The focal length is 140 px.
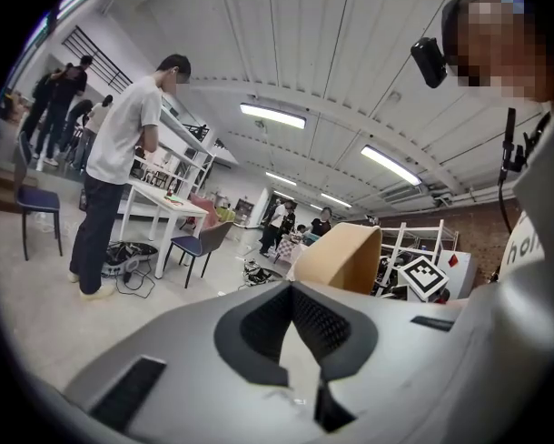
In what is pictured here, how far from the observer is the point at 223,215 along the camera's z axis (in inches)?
150.94

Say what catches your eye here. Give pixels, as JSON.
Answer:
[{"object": "container", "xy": [342, 257]}]

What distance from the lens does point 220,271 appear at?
1.837 metres

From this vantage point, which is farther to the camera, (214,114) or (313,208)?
(313,208)

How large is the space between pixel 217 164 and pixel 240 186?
117.9cm

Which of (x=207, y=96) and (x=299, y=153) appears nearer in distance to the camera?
(x=207, y=96)

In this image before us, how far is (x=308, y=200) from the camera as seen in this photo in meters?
4.702

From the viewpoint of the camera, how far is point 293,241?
324.1 cm

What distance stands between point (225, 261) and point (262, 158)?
3566mm

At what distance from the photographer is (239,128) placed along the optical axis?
302.3 centimetres

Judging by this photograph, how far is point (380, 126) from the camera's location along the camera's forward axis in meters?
1.378

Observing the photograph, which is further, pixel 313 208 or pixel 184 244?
pixel 313 208

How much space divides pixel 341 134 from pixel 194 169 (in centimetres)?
340.1

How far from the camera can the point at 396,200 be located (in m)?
2.660

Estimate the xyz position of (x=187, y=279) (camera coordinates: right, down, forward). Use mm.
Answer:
(-889, 577, 1183)

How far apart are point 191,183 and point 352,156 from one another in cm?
367.7

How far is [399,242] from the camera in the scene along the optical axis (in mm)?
2236

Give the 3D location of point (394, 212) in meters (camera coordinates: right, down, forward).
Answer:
(3.697, -0.268, 3.472)
